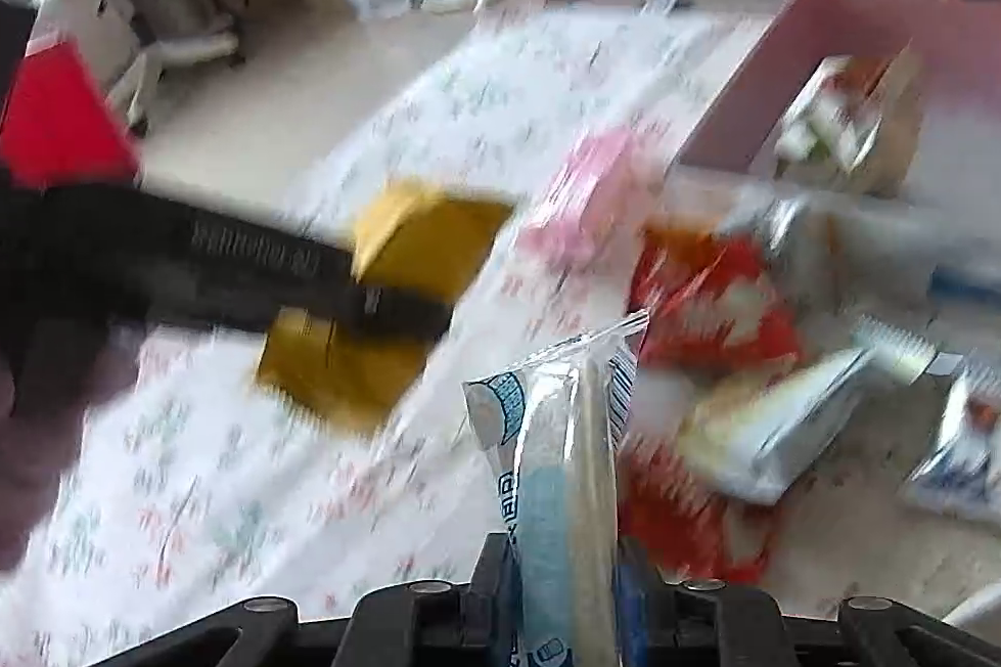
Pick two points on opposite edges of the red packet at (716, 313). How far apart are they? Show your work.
True span ≈ 4.8 cm
Edge pixels: (709, 369), (726, 237)
Span in the image = sqrt((726 - 709)^2 + (369 - 237)^2) = 133 px
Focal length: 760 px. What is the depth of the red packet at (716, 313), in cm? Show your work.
Depth = focal length * true span / span in the image = 760 * 4.8 / 133 = 27.4 cm
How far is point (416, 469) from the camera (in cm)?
29.9
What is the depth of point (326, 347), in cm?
22.1
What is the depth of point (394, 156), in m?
0.476
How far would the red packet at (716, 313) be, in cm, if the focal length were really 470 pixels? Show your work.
Depth = focal length * true span / span in the image = 470 * 4.8 / 133 = 17.0 cm
